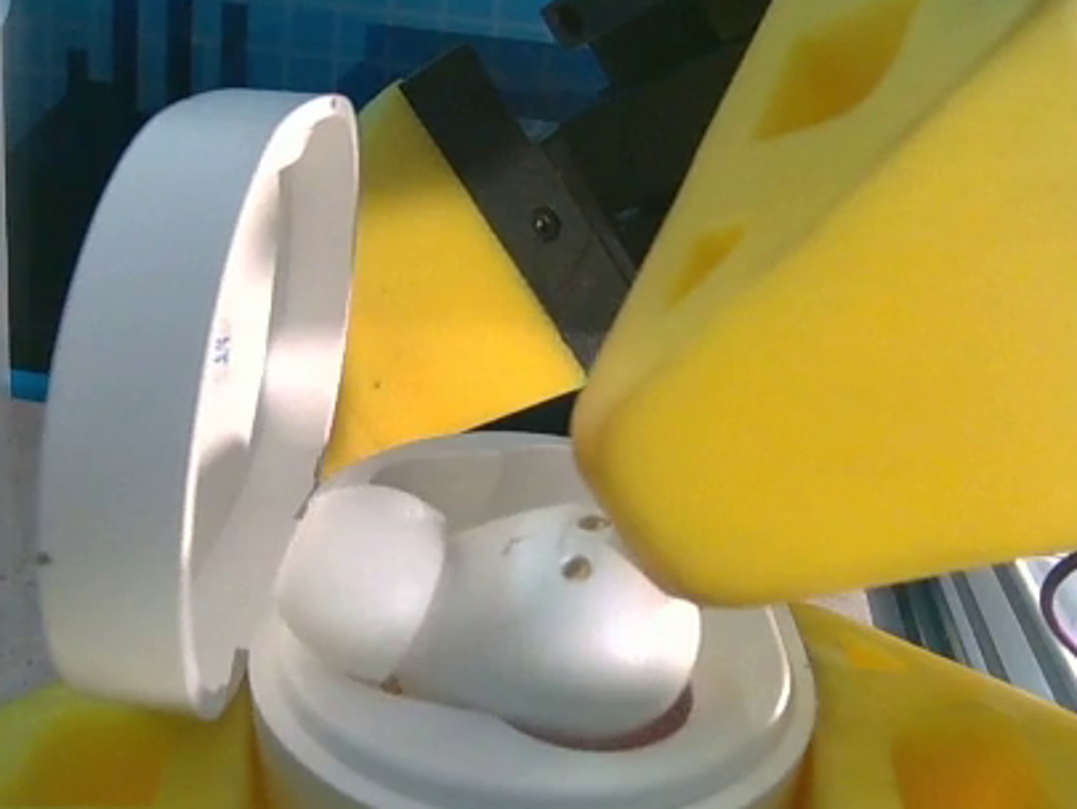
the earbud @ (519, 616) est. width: 1.4 centimeters
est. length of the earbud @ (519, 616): 3.1 centimeters
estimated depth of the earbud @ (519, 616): 7.2 centimeters
